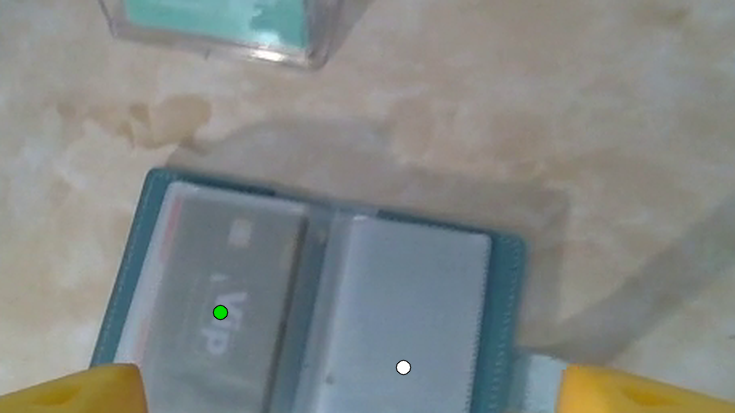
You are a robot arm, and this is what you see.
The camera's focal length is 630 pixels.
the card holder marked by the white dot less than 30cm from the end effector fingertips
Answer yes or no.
Yes.
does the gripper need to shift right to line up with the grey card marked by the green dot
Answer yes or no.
No.
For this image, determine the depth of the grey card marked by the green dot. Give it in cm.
I'd estimate 24.1cm.
